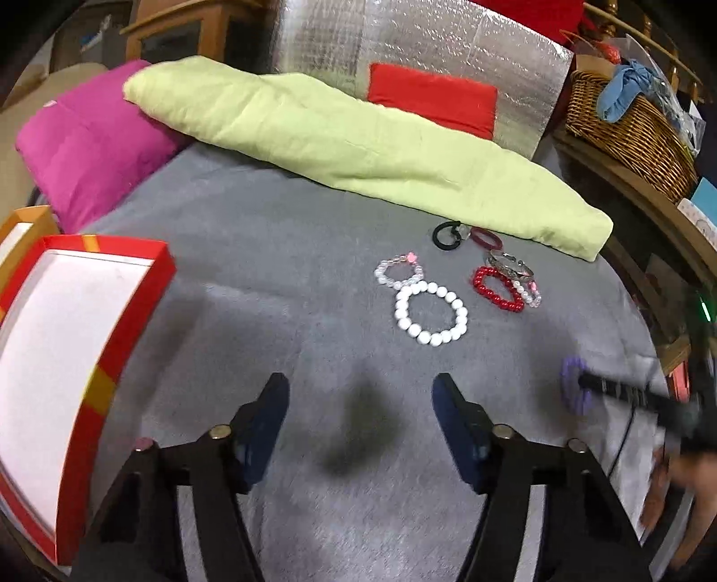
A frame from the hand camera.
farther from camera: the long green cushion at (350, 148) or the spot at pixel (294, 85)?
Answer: the spot at pixel (294, 85)
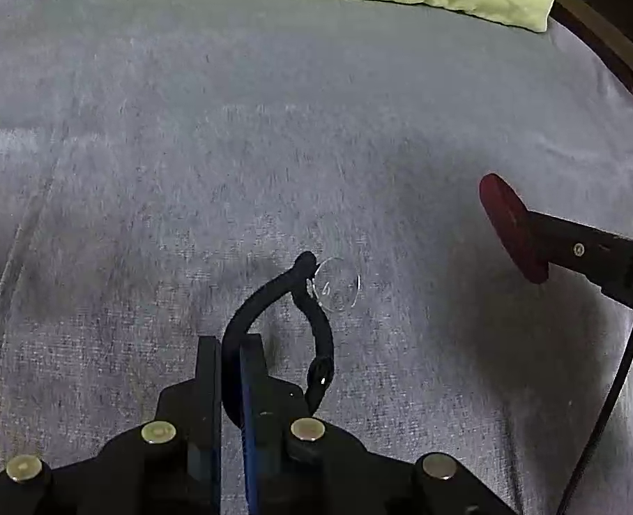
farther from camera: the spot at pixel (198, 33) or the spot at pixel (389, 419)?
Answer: the spot at pixel (198, 33)
